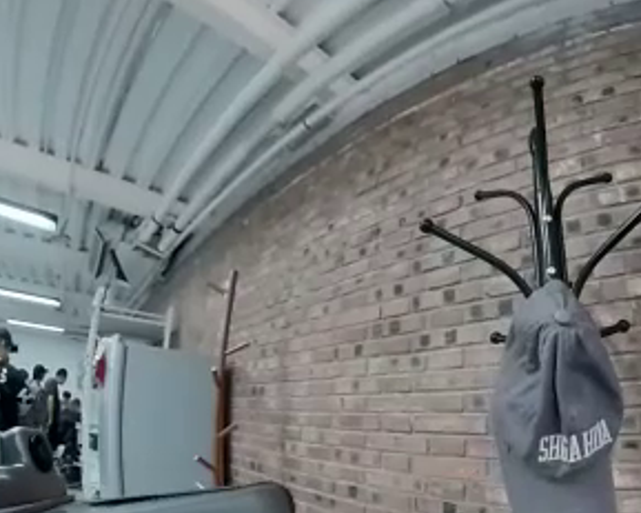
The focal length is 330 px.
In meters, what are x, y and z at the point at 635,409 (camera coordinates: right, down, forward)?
(0.587, 0.273, 0.398)

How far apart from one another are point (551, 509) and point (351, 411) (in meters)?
0.881

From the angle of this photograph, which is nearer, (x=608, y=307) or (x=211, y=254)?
(x=608, y=307)

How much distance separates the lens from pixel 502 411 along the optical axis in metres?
0.271

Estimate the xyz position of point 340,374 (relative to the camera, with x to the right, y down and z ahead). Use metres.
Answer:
(0.053, 0.397, 1.131)

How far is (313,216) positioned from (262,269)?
44.4 cm

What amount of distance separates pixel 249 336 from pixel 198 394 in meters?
0.376

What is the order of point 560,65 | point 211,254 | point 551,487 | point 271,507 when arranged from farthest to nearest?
point 211,254 > point 560,65 > point 551,487 > point 271,507

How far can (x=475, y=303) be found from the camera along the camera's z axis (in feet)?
2.618

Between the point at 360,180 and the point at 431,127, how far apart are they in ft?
1.171

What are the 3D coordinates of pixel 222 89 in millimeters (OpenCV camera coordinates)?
(-611, -975, 2111)

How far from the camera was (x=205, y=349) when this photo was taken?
2280 millimetres

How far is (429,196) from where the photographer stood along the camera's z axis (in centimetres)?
108.0

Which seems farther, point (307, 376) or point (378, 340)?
point (307, 376)

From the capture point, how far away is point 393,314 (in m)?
1.020

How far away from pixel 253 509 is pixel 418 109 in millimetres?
1440

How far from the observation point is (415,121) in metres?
1.298

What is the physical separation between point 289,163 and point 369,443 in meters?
1.626

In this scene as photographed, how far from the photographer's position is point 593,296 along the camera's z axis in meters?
0.556

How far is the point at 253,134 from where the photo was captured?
6.046ft

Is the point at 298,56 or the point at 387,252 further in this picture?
the point at 298,56

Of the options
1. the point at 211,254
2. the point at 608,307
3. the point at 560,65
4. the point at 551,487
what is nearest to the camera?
the point at 551,487

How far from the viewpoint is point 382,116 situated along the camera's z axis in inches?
59.11
